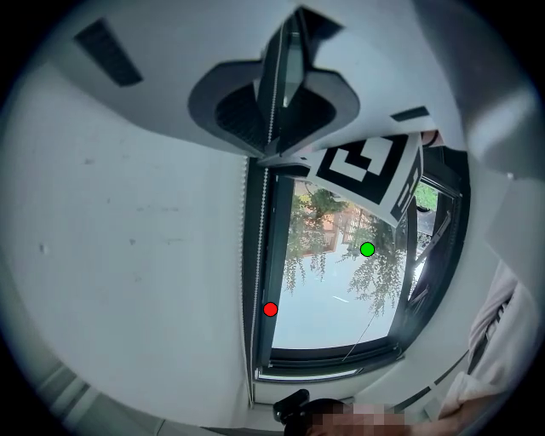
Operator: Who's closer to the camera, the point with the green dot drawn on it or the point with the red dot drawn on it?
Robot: point with the red dot drawn on it
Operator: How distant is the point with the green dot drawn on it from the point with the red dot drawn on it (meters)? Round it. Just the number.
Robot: 0.44
